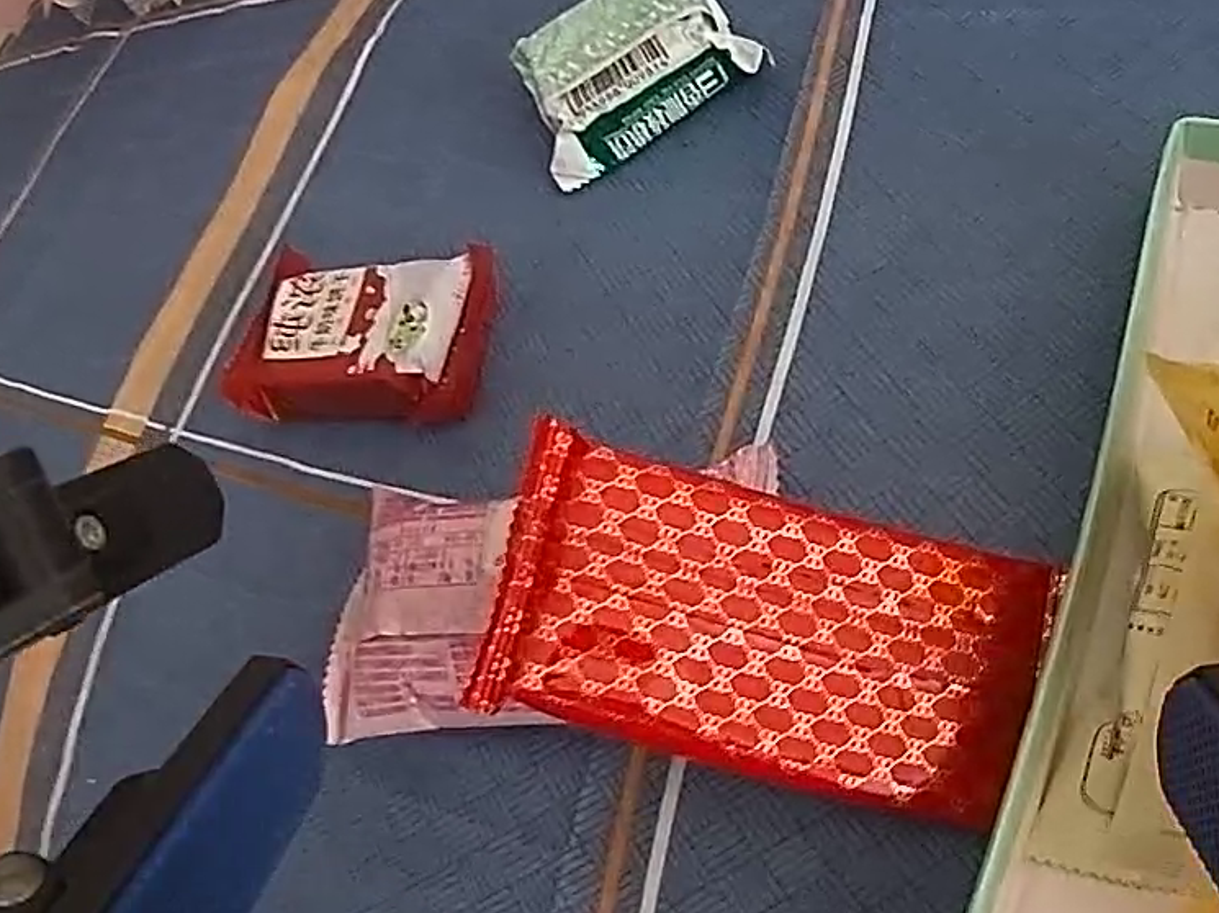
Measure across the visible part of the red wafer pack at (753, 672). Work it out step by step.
Actual size ≈ 5.4 cm
Edge pixels: (727, 772), (797, 504)
Size in the image = sqrt((797 - 727)^2 + (772 - 504)^2) = 277 px
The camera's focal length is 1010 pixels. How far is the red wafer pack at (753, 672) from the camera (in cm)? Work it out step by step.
Depth = focal length * actual size / size in the image = 1010 * 5.4 / 277 = 19.7 cm
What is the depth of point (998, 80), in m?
0.272
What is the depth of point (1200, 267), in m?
0.219
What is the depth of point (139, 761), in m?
0.242
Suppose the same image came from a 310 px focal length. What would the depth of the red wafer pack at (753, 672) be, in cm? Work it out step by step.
Depth = focal length * actual size / size in the image = 310 * 5.4 / 277 = 6.0 cm
